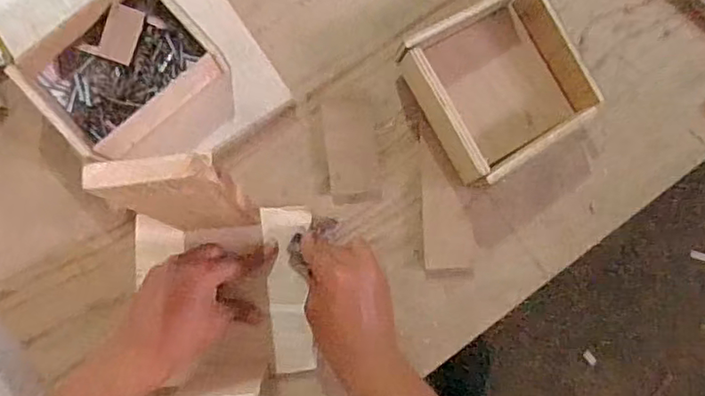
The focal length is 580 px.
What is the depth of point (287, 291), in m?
0.542
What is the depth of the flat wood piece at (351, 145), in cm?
57.1
